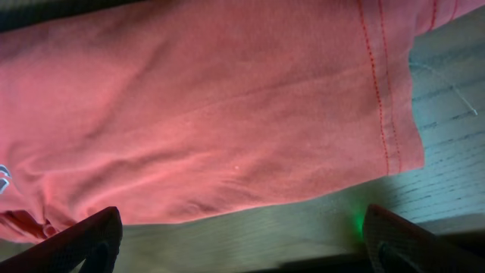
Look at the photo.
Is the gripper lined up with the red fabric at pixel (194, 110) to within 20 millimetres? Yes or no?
No
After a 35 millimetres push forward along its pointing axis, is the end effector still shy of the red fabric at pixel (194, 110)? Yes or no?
Yes
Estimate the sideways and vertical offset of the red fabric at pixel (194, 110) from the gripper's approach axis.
Left by 27 millimetres, then up by 24 millimetres
